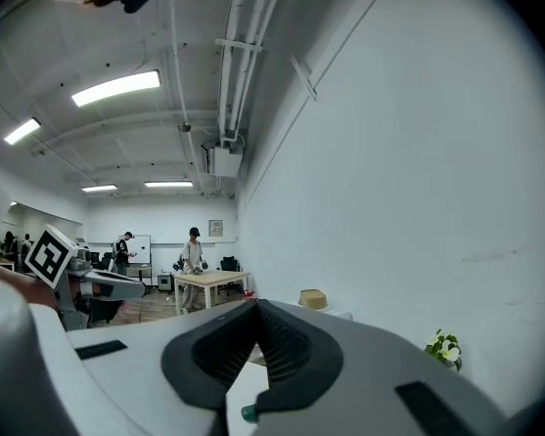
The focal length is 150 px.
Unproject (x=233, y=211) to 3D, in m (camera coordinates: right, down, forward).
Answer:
(-1.333, -0.224, 4.908)

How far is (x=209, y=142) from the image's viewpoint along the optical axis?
237.2 centimetres

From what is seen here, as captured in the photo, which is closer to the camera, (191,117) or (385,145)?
(385,145)

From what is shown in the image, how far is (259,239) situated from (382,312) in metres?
1.79

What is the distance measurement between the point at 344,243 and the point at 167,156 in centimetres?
400.0

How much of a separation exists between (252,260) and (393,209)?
7.675 feet

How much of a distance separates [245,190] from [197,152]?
1483 mm

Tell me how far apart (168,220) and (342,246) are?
4990mm

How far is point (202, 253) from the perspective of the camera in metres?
2.91

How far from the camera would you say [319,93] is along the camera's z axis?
79.3cm

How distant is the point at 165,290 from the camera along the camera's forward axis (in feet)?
10.90

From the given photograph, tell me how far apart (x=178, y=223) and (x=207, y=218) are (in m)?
0.98

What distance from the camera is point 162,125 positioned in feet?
6.51

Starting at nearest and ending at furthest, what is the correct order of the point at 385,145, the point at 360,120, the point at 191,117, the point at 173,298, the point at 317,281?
the point at 385,145
the point at 360,120
the point at 317,281
the point at 191,117
the point at 173,298

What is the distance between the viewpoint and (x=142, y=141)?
2.27 metres

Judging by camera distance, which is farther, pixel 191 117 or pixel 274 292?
pixel 191 117

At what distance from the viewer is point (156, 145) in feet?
8.21

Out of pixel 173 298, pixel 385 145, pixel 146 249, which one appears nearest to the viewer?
pixel 385 145

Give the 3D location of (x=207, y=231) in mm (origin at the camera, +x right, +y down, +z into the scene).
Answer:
(-2090, 421, 4479)

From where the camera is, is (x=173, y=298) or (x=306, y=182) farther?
(x=173, y=298)

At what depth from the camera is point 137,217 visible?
12.131 ft

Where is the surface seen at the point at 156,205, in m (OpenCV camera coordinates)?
(-3.811, -0.445, 4.001)

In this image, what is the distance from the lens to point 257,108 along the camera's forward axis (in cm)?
204.8
